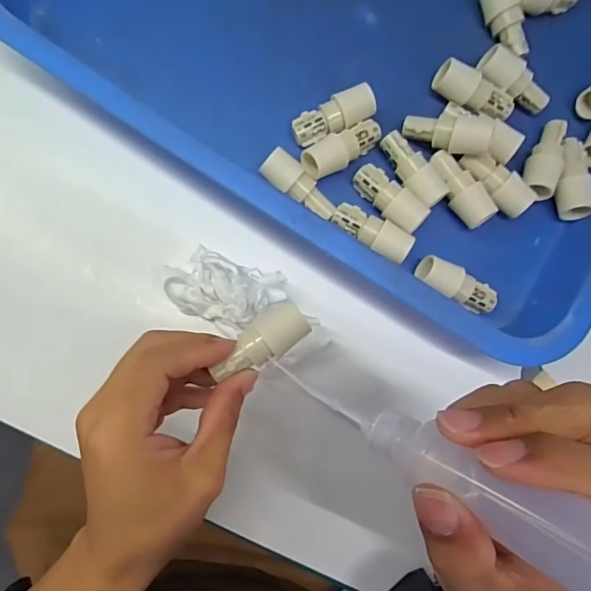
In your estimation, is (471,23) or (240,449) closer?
(240,449)

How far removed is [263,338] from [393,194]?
0.142 meters

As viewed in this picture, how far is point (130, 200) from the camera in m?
0.320

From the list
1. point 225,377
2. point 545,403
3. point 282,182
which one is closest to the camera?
point 545,403

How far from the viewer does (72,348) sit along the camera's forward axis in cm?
33.5

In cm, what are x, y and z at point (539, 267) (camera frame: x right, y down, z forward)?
(16.6, -1.8, 33.9)

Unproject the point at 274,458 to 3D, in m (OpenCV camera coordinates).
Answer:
(-0.015, 0.113, 0.312)

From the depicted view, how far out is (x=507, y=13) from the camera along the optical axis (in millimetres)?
347

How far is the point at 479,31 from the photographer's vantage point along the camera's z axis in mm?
358

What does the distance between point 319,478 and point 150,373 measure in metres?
0.166

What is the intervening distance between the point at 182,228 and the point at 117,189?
0.171 feet

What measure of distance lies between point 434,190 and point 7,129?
285mm

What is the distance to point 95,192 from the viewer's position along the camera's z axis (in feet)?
1.038

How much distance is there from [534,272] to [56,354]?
349 mm

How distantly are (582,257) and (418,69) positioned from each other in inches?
6.59

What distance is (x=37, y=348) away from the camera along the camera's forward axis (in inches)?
12.88

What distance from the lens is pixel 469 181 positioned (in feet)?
1.046

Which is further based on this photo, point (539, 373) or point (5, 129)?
point (539, 373)

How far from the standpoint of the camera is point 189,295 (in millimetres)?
299

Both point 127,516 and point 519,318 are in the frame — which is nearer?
point 127,516

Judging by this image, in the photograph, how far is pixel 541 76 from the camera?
0.366m

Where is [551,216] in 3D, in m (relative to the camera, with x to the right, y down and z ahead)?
(0.175, -0.053, 0.344)

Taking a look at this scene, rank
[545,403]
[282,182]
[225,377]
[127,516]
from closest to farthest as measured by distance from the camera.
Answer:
[545,403], [127,516], [225,377], [282,182]
